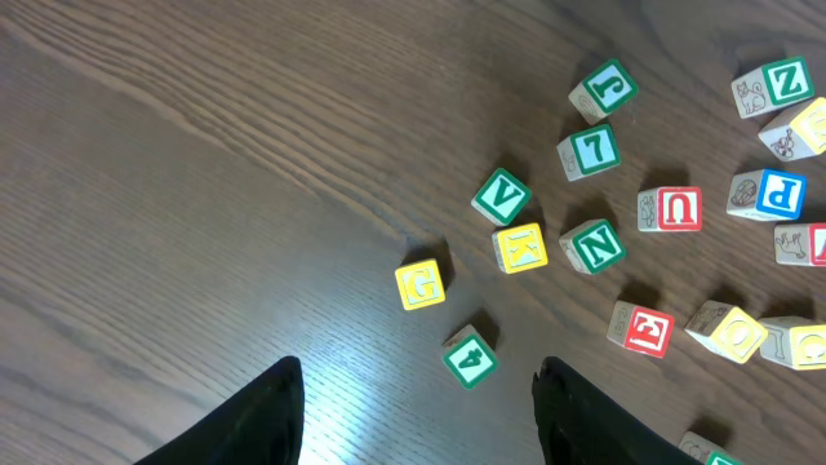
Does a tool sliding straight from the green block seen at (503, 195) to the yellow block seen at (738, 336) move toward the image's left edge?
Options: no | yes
no
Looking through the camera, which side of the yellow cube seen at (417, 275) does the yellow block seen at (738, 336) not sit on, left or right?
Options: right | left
left
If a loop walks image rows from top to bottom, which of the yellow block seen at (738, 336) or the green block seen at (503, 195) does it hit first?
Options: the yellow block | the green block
the green block
